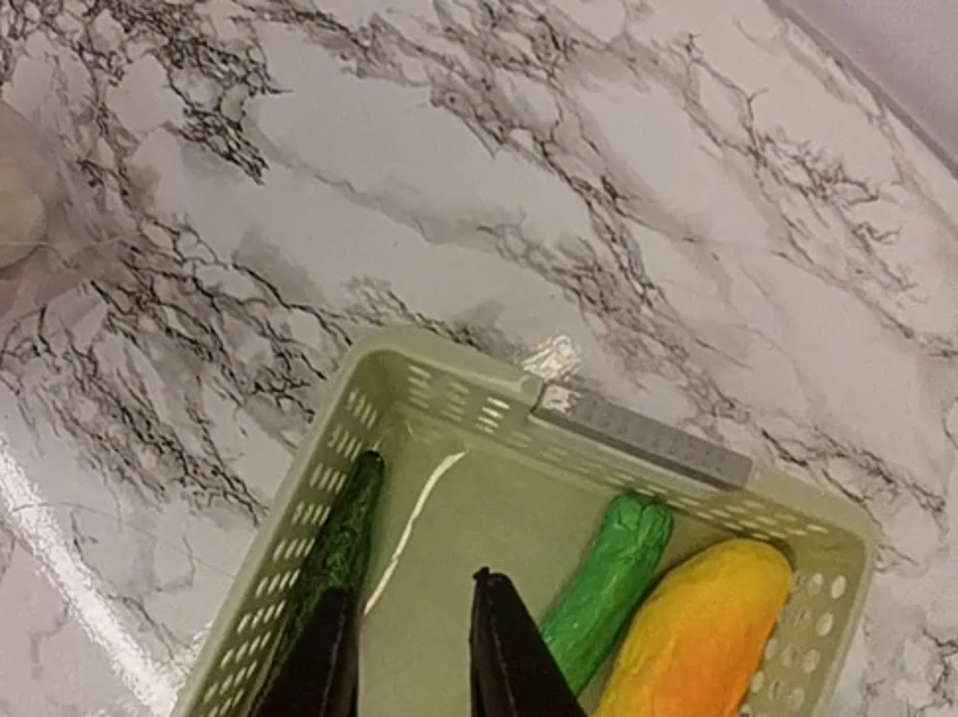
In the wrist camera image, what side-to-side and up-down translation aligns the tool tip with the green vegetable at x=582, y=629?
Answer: right 2.8 inches, then down 5.6 inches
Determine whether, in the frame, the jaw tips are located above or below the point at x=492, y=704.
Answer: above
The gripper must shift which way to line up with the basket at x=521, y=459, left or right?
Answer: right
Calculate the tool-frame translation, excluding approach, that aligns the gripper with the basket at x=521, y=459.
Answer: right 2.1 inches, then down 4.5 inches
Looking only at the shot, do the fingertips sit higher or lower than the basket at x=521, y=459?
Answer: lower
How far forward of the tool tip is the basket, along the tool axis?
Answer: 6.3 inches
